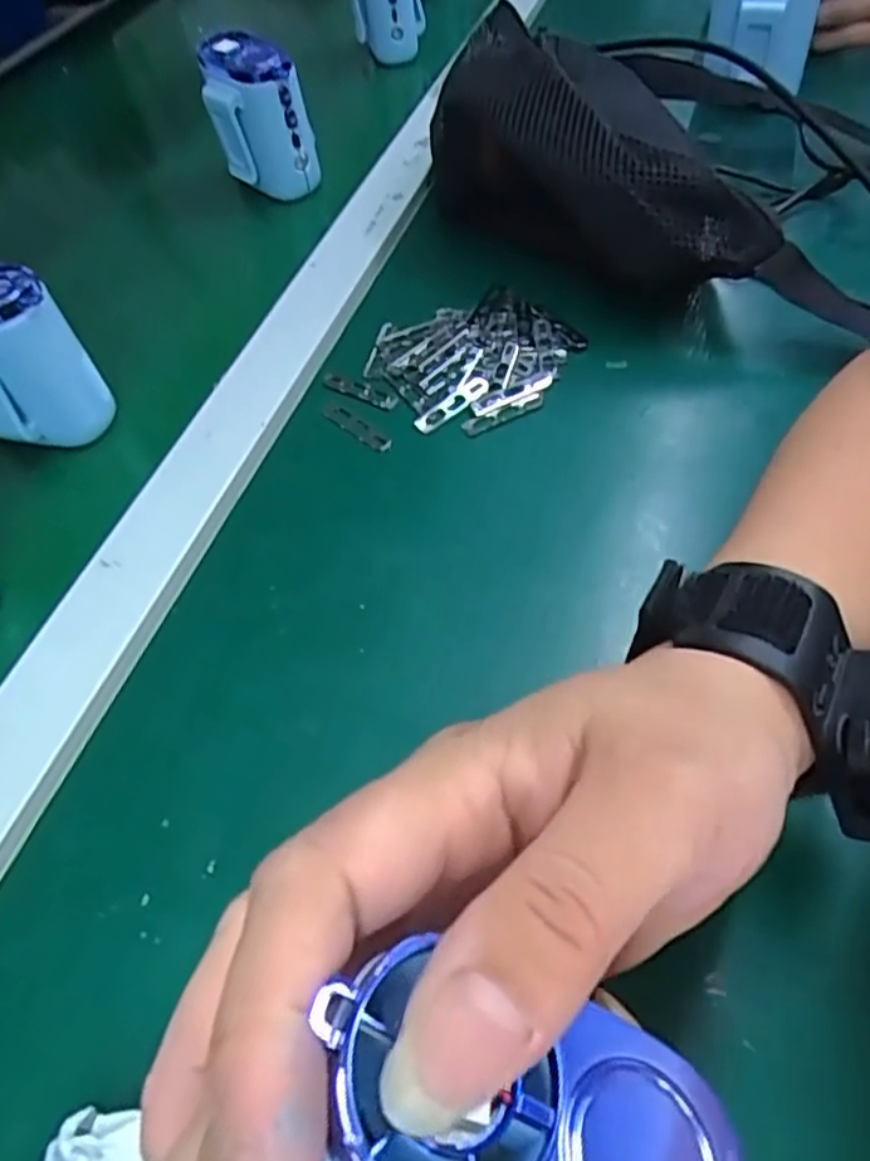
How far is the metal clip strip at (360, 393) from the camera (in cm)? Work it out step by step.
Endpoints: (324, 377), (397, 404)
Actual size ≈ 4.0 cm
Size in pixels = √((397 - 324)² + (404 - 377)²) = 78 px
Focal length ≈ 760 px
Depth = focal length × actual size / size in pixels = 760 × 4.0 / 78 = 39.0 cm
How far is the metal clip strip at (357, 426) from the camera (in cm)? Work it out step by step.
Endpoints: (326, 407), (388, 450)
Actual size ≈ 3.7 cm
Size in pixels = √((388 - 326)² + (450 - 407)²) = 75 px
Depth = focal length × actual size / size in pixels = 760 × 3.7 / 75 = 37.5 cm
